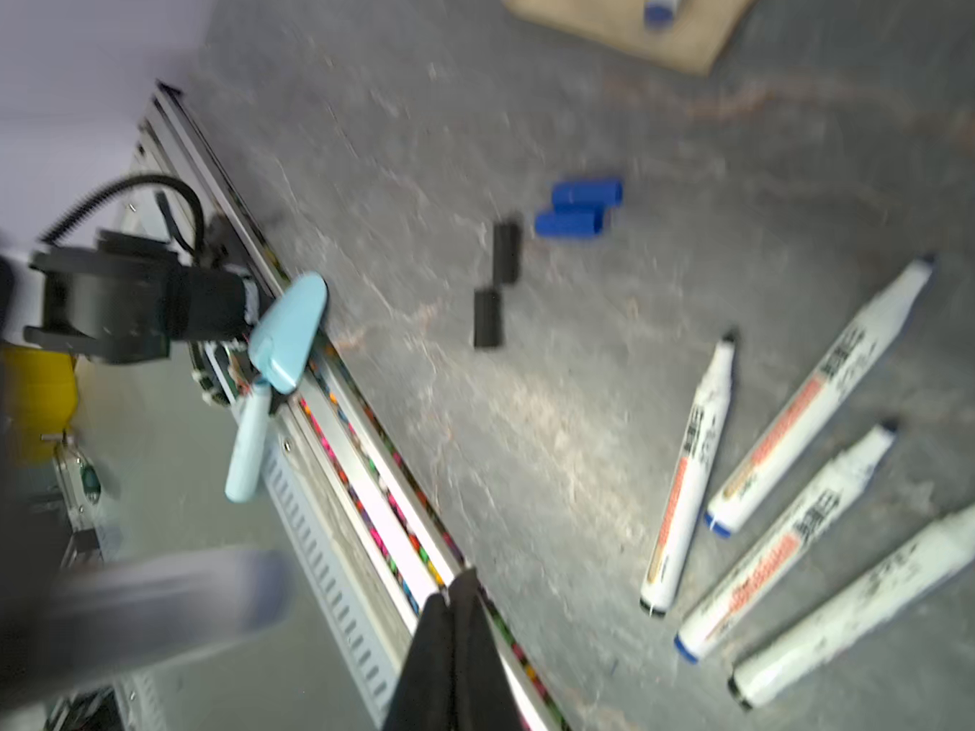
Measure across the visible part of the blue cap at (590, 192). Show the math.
True size ≈ 3.5 cm
Edge pixels: (551, 194), (622, 191)
Size in the image = √((622 - 551)² + (194 - 191)²) = 71 px
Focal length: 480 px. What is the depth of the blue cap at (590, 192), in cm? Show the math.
Depth = focal length × true size / size in the image = 480 × 3.5 / 71 = 23.7 cm
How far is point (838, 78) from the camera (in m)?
0.20
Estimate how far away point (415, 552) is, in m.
0.33
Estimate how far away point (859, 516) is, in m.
0.19
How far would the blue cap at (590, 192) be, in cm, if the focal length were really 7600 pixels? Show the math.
Depth = focal length × true size / size in the image = 7600 × 3.5 / 71 = 374.6 cm
